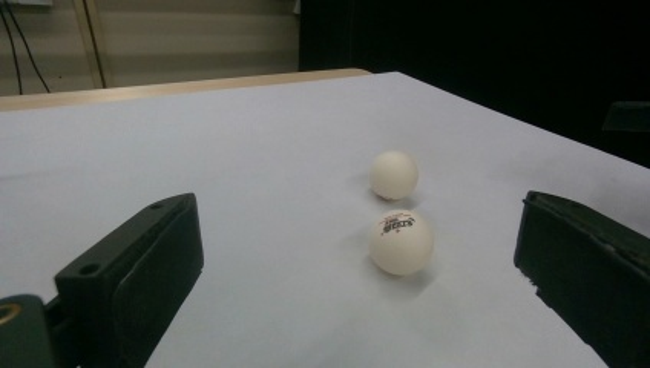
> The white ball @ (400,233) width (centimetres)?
3.7 cm
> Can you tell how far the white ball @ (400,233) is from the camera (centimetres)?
19.0 cm
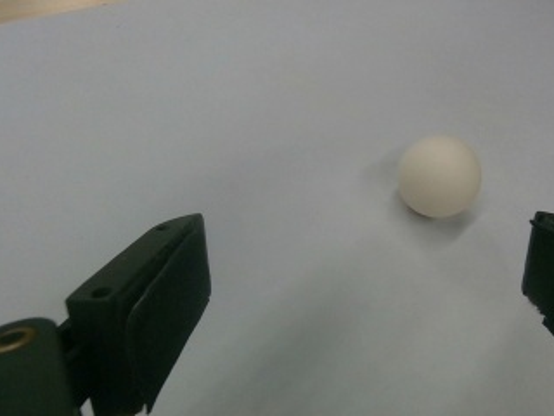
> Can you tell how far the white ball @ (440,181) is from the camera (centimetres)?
16.9 cm
